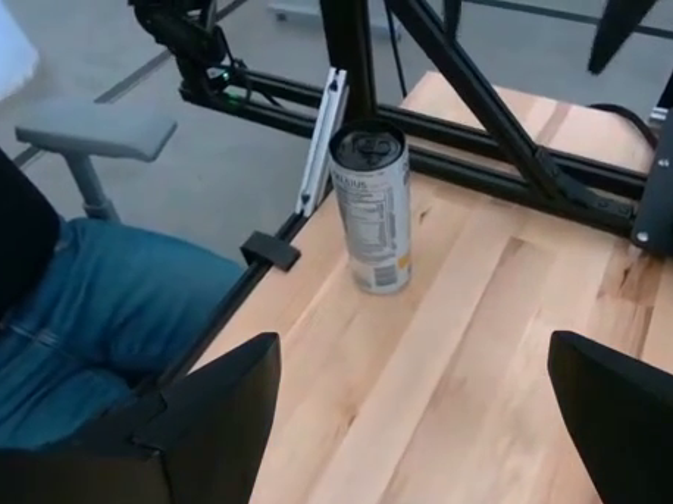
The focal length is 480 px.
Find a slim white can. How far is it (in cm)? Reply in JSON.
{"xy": [372, 209], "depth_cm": 34.0}
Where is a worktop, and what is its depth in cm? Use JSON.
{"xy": [526, 384], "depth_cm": 38.3}
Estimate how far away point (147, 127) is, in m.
0.614
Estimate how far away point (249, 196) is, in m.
1.717
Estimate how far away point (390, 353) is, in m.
0.408
